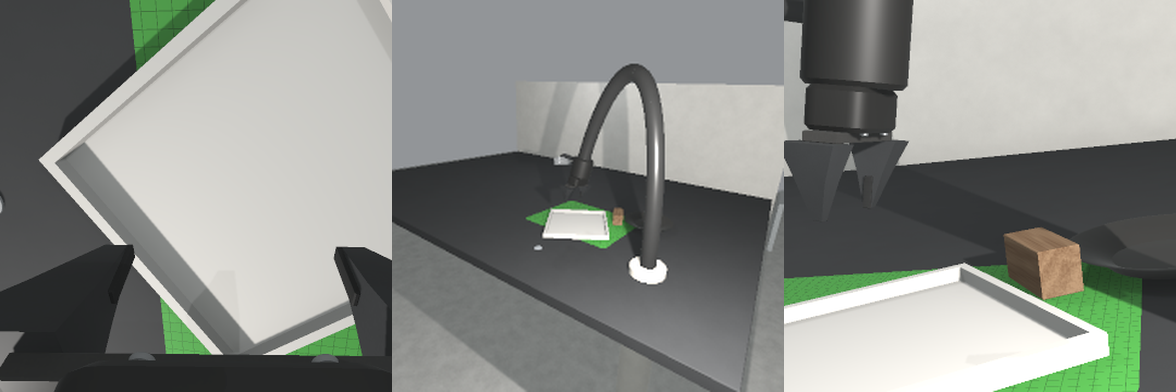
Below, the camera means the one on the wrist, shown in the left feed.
**Question:** Could you estimate how far the surface at (289, 121) is from the camera (millimeters)?
**Answer:** 175 millimeters.

**Question:** What's the distance to the tray @ (289, 166) from the camera position (millimeters)?
**Answer:** 184 millimeters.

**Question:** Could you check if the surface at (51, 157) is closer to the camera than 400 millimeters?
**Answer:** Yes.

